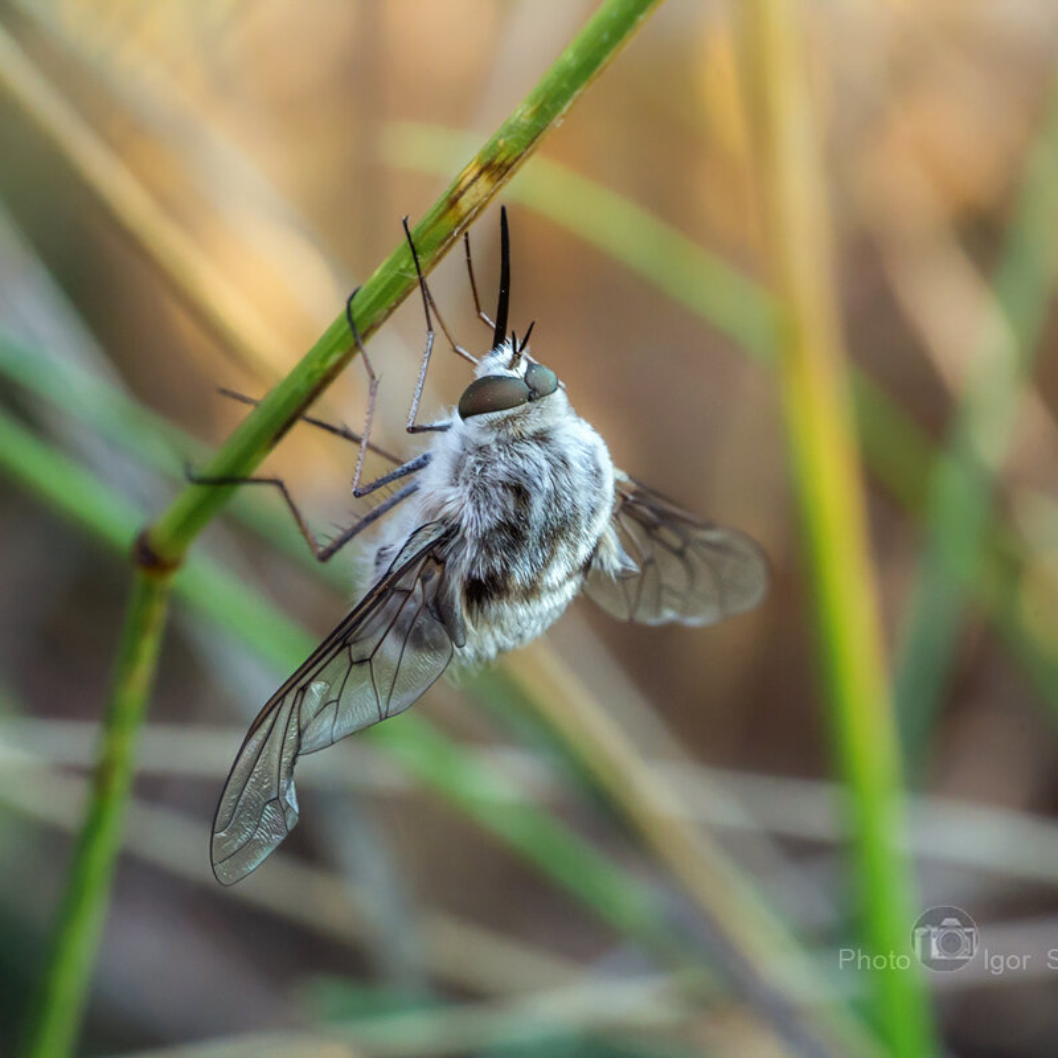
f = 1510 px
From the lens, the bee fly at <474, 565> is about 3.1 centimeters away.
